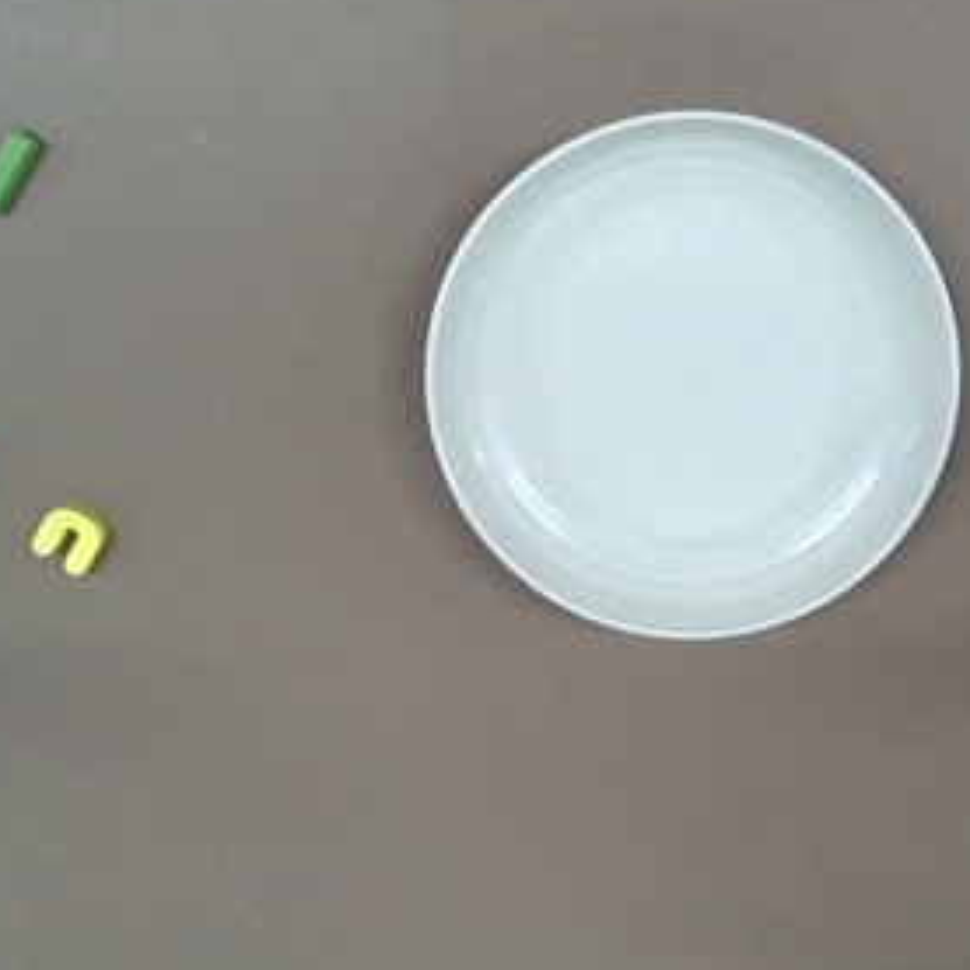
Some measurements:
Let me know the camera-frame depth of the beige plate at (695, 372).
52.0 cm
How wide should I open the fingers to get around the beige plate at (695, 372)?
19.8 cm
